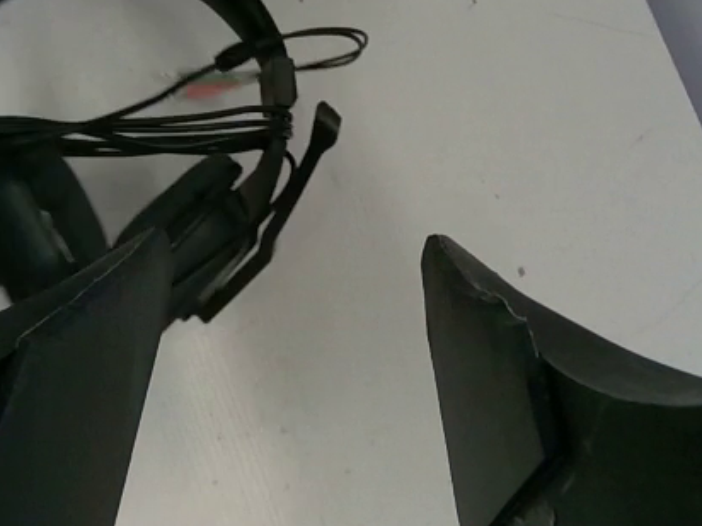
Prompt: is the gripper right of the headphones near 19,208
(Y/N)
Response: Y

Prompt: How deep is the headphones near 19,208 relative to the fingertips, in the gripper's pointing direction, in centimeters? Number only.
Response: 7.2

